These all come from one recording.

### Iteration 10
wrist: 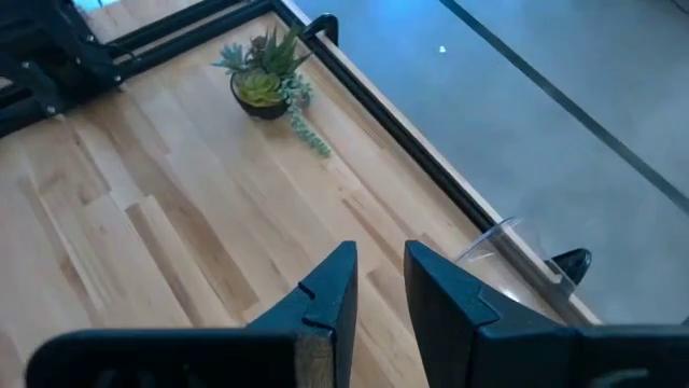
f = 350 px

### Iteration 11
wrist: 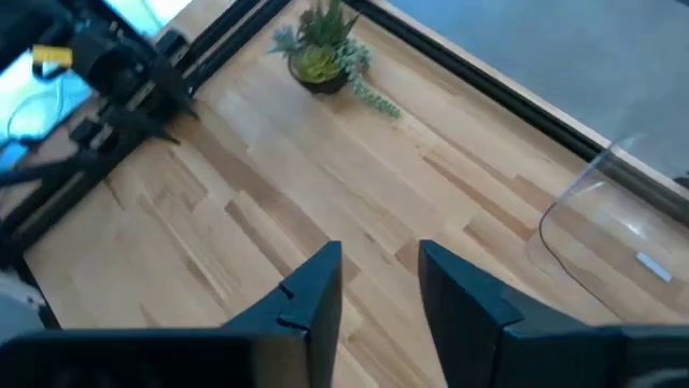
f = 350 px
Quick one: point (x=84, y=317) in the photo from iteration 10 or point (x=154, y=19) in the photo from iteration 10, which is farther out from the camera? Point (x=154, y=19) in the photo from iteration 10.
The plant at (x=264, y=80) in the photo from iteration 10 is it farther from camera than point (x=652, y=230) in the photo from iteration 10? No.
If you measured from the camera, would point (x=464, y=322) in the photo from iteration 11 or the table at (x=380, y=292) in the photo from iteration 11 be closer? Point (x=464, y=322) in the photo from iteration 11.
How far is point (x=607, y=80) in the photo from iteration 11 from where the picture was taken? 135.7 centimetres.
